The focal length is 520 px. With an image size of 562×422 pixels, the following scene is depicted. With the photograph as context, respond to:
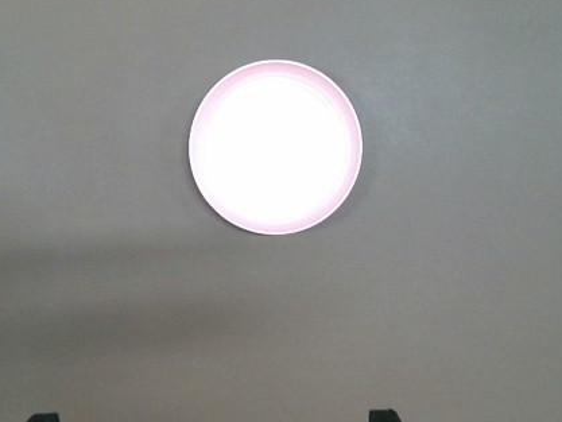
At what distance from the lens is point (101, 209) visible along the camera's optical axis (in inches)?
24.09

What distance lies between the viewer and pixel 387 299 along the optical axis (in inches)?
24.90

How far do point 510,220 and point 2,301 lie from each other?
62.1cm

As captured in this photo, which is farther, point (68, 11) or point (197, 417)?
point (197, 417)

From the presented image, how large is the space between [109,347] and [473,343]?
0.45 metres

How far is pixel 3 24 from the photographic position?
59.0 cm

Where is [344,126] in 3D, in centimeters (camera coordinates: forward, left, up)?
(59.9, -7.1, 9.6)

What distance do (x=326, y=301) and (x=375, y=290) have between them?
0.195 feet

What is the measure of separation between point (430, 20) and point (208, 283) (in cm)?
39.7

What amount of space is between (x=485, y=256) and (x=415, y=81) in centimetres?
22.2

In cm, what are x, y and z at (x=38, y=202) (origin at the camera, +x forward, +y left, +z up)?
(60.8, 29.1, 1.0)

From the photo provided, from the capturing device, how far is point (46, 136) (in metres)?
0.60

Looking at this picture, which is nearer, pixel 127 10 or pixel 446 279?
pixel 127 10

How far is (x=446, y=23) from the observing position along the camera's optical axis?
0.61m

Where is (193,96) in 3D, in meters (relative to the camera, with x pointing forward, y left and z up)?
(0.605, 0.102, 0.133)

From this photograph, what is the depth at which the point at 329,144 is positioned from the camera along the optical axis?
0.60 meters

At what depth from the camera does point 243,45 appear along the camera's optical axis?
1.974ft

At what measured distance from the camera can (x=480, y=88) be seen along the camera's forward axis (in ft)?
2.02

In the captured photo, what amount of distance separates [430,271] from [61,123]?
0.47 meters

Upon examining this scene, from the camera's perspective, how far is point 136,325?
2.051 feet
